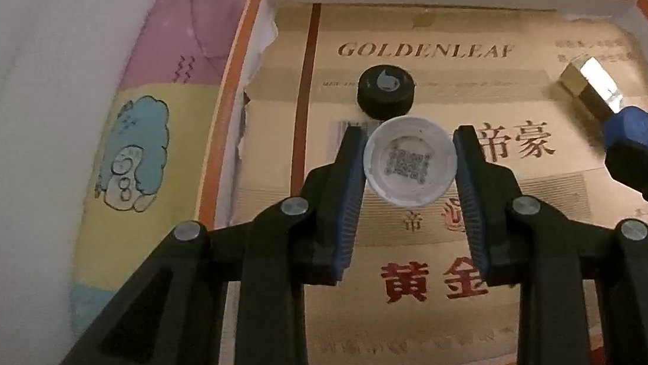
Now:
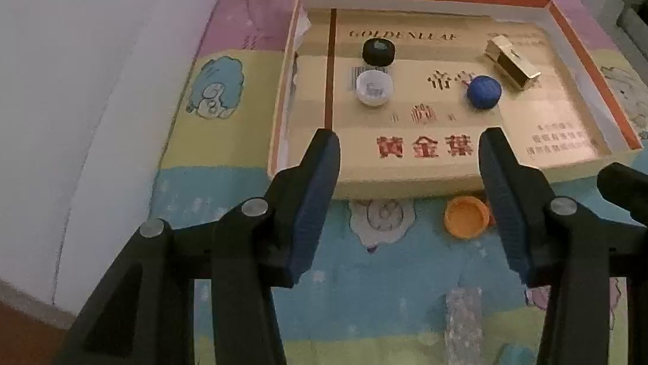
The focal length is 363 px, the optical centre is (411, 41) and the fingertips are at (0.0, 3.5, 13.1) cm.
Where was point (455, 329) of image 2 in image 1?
out of view
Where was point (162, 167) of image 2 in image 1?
[75, 280]
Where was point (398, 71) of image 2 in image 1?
[420, 127]
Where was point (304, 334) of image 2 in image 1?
out of view
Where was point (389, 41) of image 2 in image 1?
[403, 70]
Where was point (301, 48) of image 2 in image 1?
[257, 80]
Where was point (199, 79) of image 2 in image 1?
[113, 137]
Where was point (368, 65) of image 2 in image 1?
[367, 118]
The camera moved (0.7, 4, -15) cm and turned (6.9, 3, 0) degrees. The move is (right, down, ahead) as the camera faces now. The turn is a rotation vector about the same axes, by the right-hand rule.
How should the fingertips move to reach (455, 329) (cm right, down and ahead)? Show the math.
In image 1: out of view, so can't triangulate
Depth by eye: about 15.9 cm
Right of the camera: about 2.6 cm
Down from the camera: about 16.5 cm
Offset = (right, down, depth) - fingertips = (2.6, 16.5, 15.9) - (0.0, 3.5, 13.1) = (2.6, 13.0, 2.8) cm
Between the fingers? no
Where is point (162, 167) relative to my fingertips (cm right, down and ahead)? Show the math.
In image 1: (75, 280)
Lens distortion: too large to triangulate
Depth by eye: about 21.6 cm
Right of the camera: about -19.0 cm
Down from the camera: about 9.6 cm
Offset = (right, down, depth) - fingertips = (-19.0, 9.6, 21.6) - (0.0, 3.5, 13.1) = (-19.0, 6.1, 8.5) cm
Between the fingers? no
